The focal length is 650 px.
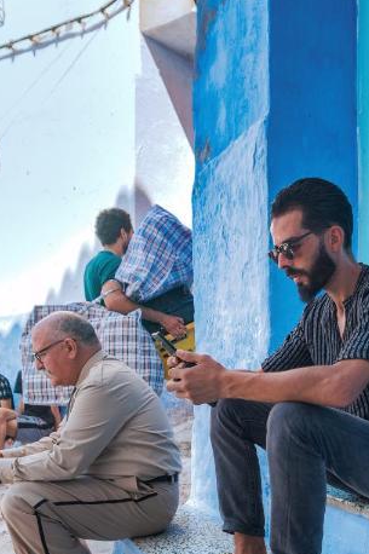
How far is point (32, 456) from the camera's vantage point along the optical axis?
9.47 ft

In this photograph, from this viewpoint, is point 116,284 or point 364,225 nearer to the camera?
point 364,225

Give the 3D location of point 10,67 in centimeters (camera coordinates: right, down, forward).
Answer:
(-257, -313, 993)

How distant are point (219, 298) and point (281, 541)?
1629 millimetres

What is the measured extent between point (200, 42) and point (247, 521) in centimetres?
265

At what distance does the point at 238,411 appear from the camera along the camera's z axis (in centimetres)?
214

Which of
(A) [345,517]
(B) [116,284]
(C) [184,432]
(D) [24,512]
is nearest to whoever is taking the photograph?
(A) [345,517]

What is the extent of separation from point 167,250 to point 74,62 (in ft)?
20.1

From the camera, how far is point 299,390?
5.75 ft

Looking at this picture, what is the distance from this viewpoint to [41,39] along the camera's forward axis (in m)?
9.43

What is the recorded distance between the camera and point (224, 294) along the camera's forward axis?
3.16 meters

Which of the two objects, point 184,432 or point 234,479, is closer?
point 234,479

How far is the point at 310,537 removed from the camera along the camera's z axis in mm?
1683

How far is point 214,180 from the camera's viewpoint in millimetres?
3320

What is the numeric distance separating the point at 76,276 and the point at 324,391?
715cm

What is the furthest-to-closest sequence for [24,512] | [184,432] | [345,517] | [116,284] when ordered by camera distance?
[184,432], [116,284], [24,512], [345,517]

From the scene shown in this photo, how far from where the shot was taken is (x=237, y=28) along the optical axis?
10.2 ft

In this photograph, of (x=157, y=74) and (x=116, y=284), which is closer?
(x=116, y=284)

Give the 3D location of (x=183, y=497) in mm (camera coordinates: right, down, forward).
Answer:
(-1, 1617, 4842)

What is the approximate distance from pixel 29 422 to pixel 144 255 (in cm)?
346

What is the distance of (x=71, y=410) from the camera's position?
9.63 feet

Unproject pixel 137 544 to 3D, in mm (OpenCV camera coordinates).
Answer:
(-196, 1141, 2836)

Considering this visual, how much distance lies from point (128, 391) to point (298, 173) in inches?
48.9
